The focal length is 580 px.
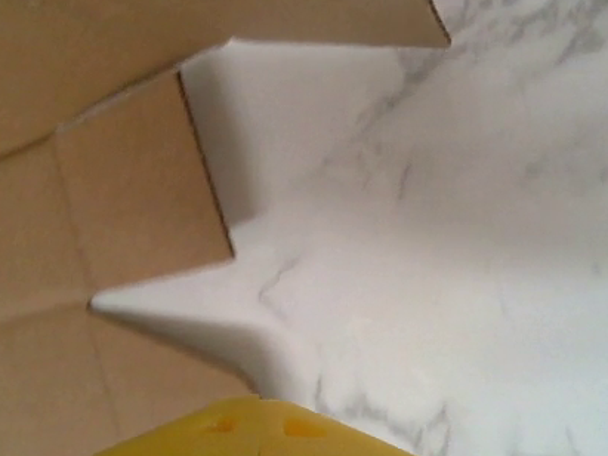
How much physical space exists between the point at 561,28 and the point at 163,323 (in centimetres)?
11.2

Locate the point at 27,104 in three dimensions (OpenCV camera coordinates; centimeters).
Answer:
(-6.2, -2.8, 12.5)

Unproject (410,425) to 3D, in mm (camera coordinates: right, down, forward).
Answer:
(23, 44, 133)

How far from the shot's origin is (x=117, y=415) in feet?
0.521

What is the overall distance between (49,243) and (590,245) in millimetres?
133

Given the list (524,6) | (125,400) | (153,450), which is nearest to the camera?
(153,450)

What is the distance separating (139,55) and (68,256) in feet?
0.218

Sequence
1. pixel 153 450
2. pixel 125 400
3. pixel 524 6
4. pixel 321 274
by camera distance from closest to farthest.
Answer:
pixel 153 450
pixel 524 6
pixel 321 274
pixel 125 400

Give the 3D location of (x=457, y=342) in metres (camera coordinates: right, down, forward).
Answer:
(0.032, 0.024, 0.127)

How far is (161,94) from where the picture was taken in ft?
0.458

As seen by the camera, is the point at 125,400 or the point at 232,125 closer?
the point at 232,125

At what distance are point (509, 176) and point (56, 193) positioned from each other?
11.4 cm

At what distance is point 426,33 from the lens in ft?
0.384

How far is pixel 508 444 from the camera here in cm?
12.7

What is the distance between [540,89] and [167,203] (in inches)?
3.43

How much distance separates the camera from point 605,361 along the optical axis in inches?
4.66

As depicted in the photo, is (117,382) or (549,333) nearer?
(549,333)

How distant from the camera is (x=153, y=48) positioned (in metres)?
0.115

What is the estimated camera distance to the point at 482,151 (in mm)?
119

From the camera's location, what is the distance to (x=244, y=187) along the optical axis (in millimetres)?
137

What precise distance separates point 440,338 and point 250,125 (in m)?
0.063

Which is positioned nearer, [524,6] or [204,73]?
[524,6]

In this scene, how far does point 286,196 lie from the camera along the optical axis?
134mm
